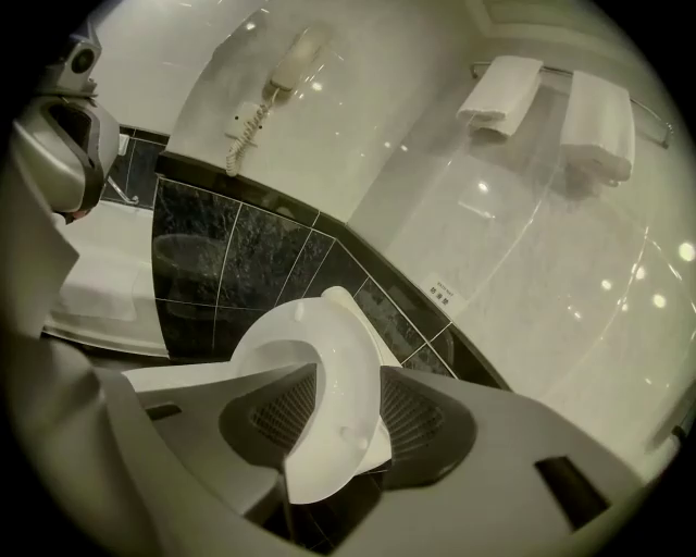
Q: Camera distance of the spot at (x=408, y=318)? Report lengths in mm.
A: 360 mm.
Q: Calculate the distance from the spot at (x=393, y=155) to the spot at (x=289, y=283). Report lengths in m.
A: 0.607 m.
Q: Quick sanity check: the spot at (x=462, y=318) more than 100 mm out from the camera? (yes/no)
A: Yes.
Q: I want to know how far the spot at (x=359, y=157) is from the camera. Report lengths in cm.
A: 43.3 cm.
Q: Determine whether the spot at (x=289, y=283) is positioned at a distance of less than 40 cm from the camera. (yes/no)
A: No.
